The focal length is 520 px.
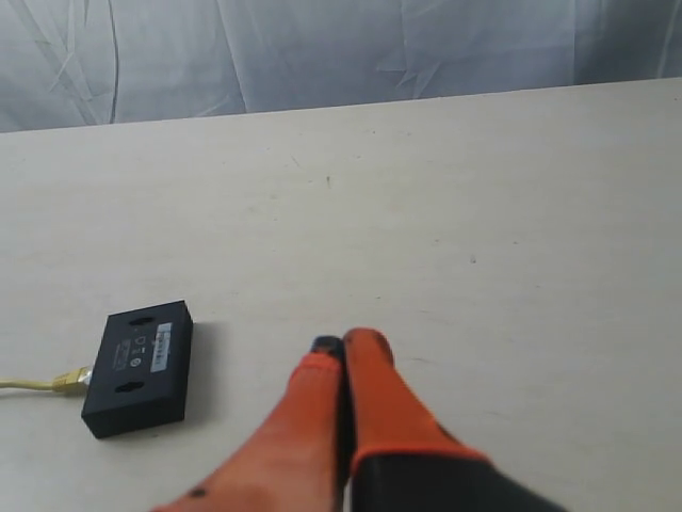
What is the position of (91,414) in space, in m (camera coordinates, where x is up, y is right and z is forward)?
(-0.103, -0.142, 0.303)

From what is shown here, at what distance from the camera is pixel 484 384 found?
1.035 ft

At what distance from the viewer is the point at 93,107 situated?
869mm

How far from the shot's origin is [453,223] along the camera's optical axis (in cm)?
44.7

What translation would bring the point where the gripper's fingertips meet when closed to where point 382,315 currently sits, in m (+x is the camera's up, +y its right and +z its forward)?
(-0.024, 0.028, 0.252)

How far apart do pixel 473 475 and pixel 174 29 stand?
0.821 m

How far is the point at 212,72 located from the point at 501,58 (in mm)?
424

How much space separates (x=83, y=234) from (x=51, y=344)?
0.145m

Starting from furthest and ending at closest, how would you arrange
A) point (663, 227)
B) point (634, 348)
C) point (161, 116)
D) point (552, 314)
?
1. point (161, 116)
2. point (663, 227)
3. point (552, 314)
4. point (634, 348)

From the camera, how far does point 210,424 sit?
1.043 ft

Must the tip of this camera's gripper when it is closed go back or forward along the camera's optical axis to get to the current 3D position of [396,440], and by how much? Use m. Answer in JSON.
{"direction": "back", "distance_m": 0.045}

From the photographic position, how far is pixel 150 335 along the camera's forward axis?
34.8cm

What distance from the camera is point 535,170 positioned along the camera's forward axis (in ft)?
1.628

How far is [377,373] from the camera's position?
0.314 feet

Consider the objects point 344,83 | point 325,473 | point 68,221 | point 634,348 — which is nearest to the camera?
point 325,473

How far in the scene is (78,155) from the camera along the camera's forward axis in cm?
65.3

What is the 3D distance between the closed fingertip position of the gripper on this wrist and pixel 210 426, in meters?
0.227

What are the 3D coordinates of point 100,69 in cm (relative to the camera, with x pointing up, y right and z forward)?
(25.7, -37.4, 82.8)

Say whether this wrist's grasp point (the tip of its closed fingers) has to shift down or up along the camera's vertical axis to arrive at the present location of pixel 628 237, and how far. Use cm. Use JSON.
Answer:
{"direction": "up", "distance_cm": 3.1}

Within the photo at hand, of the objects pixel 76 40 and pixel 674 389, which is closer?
pixel 674 389

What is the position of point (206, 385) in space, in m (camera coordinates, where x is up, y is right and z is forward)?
(-0.098, -0.087, 0.341)

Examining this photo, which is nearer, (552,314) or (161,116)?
(552,314)

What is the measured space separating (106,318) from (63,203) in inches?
8.43

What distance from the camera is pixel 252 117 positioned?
0.684 metres

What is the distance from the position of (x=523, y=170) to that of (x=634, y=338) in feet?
0.693

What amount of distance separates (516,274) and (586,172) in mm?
160

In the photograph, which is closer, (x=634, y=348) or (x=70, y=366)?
(x=634, y=348)
